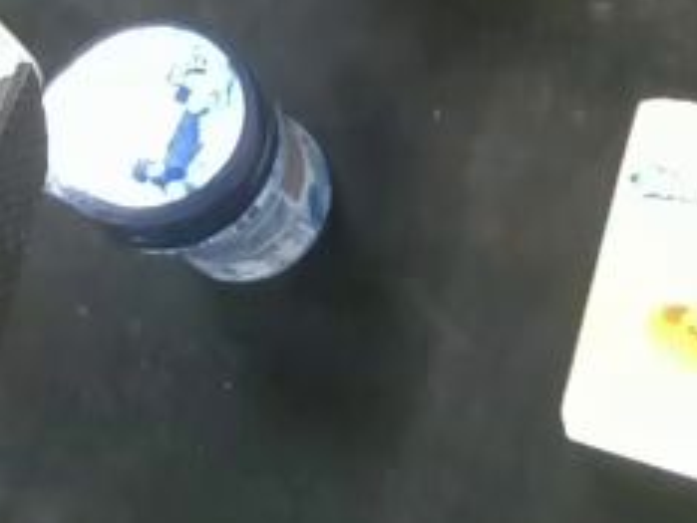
Seen through the back of a slide of this image, which side holds the blue-lidded jar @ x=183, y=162, right or left? right
Hit the pale yellow Doublemint carton @ x=686, y=309 from its right side, as seen in the image: would it move toward the picture's middle? yes
